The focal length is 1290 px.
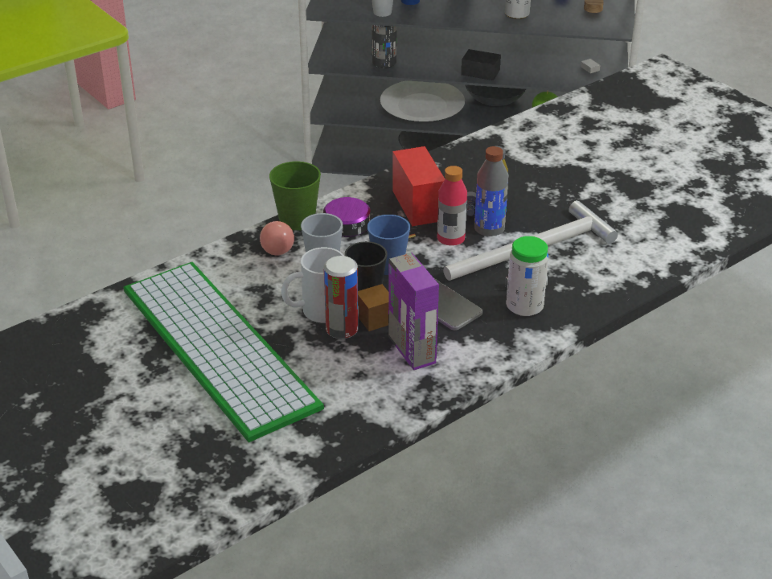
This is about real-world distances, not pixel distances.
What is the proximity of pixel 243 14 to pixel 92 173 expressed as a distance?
3.556 ft

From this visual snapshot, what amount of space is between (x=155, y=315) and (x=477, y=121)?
170.5 centimetres

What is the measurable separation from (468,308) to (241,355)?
15.23 inches

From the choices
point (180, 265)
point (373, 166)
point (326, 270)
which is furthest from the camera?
point (373, 166)

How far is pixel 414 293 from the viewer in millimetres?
1931

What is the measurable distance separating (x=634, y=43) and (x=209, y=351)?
1.732 meters

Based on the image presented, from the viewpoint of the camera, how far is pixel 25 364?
2.033 meters

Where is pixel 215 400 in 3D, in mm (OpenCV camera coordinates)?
(-260, 170, 1960)

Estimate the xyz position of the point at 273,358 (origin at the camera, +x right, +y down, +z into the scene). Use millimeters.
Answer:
(-176, 108, 2021)

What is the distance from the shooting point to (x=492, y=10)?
11.294 feet

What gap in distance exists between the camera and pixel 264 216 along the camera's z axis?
11.551ft

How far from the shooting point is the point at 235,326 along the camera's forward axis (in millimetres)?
2083

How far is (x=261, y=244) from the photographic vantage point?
2.243 metres

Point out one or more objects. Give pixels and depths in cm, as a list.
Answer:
- cup (295, 191): 225.7 cm
- block (416, 184): 228.6 cm

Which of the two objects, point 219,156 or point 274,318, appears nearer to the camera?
point 274,318

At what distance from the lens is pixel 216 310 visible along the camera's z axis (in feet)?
6.941

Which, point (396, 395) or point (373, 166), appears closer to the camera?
point (396, 395)

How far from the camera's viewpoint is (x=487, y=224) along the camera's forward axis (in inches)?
90.43
